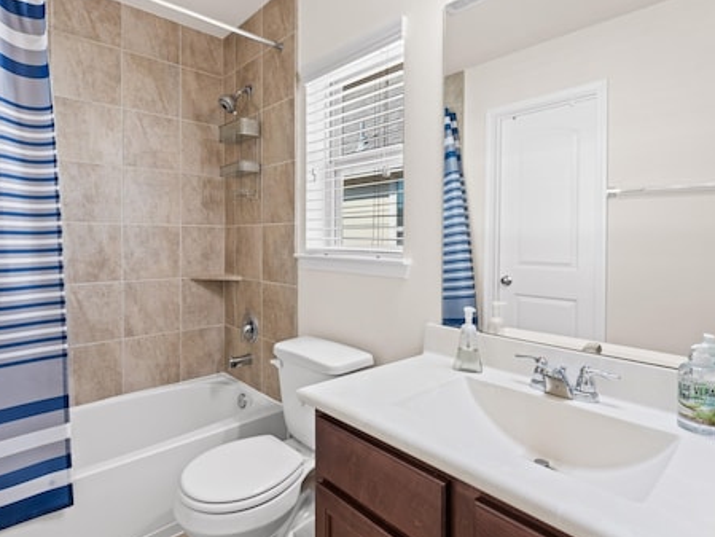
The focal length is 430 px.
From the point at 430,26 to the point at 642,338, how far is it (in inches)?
43.0

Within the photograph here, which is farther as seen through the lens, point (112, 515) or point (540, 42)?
point (112, 515)

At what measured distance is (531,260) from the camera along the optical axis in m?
1.21

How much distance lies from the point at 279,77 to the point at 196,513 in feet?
6.03

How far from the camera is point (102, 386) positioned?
2.10 m

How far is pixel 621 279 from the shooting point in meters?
1.04

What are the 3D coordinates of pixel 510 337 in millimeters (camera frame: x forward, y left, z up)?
(1240, -426, -189)

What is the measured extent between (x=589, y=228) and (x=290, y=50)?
156cm

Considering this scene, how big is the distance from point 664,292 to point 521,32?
0.77 m

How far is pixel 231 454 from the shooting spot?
156 centimetres

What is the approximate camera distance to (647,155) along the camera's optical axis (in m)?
0.99

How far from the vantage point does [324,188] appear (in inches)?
73.6

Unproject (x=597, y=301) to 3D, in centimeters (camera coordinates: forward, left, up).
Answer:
(109, -58, -8)

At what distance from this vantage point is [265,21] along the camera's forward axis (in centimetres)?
213

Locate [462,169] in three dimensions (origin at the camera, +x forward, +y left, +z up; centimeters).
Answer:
(132, -32, 31)

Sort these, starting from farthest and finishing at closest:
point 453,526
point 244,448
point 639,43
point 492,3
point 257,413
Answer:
point 257,413 > point 244,448 > point 492,3 > point 639,43 > point 453,526

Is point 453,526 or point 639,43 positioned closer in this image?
point 453,526

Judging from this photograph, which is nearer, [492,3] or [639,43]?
[639,43]

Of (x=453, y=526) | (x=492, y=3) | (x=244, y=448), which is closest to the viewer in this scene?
(x=453, y=526)

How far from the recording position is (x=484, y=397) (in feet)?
3.75

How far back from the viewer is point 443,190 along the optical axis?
1.37 metres

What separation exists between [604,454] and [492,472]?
1.25 feet

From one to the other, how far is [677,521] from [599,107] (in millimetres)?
873
